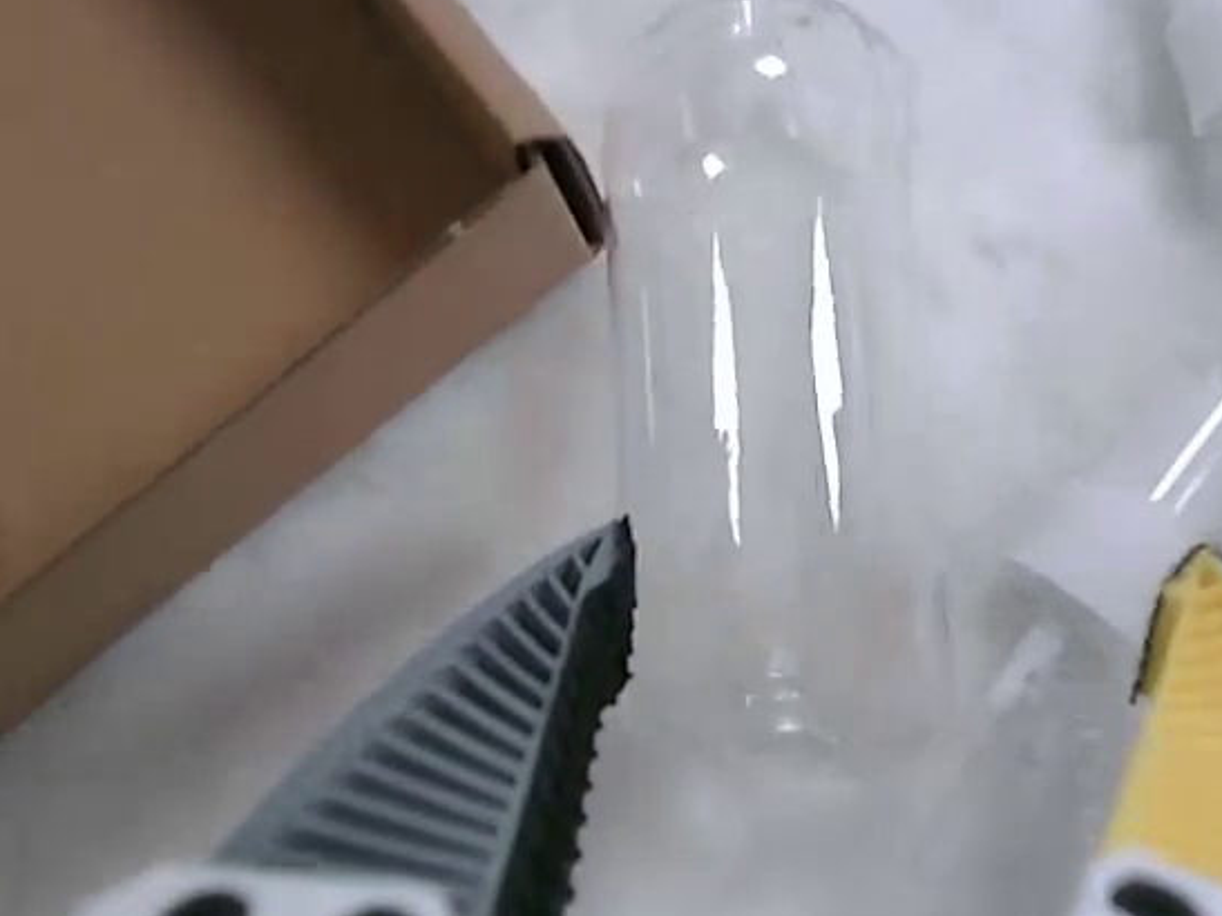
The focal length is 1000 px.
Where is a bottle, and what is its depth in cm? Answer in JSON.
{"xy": [787, 622], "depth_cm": 16.1}
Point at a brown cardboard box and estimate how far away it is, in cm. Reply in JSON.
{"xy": [280, 182], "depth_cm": 16.6}
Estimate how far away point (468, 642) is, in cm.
10.2
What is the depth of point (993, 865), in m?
0.158
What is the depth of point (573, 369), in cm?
16.7
